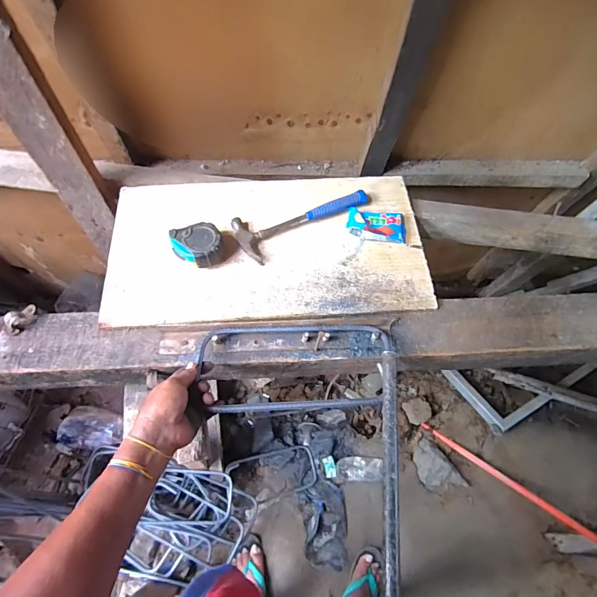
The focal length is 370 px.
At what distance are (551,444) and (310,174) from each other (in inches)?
50.23

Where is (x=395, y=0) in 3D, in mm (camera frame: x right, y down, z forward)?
(164, -505, 628)

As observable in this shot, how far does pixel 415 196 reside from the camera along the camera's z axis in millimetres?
1076

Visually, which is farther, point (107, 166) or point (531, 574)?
point (531, 574)

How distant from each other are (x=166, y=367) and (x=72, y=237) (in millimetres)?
860

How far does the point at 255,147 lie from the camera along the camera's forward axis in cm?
89.7

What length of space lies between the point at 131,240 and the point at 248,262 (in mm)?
221

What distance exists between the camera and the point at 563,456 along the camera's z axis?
1316 millimetres

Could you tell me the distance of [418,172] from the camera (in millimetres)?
963

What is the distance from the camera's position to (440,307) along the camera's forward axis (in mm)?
662

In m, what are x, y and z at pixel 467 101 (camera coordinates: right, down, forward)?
(0.382, -0.444, 0.836)

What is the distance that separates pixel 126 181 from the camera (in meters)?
0.780

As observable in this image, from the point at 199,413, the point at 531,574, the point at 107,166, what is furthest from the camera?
the point at 531,574

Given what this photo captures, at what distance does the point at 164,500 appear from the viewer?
3.815 ft

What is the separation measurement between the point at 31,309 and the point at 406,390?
48.94 inches

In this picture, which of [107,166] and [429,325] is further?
[107,166]

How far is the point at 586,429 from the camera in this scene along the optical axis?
1387 millimetres

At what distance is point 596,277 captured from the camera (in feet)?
4.495

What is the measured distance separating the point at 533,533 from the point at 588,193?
106.9 cm

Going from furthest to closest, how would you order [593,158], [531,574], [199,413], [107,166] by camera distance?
[531,574], [593,158], [107,166], [199,413]

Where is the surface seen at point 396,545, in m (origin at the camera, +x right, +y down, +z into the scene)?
(0.115, 0.291, 0.437)

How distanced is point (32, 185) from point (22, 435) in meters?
0.828

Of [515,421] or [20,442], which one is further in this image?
[515,421]
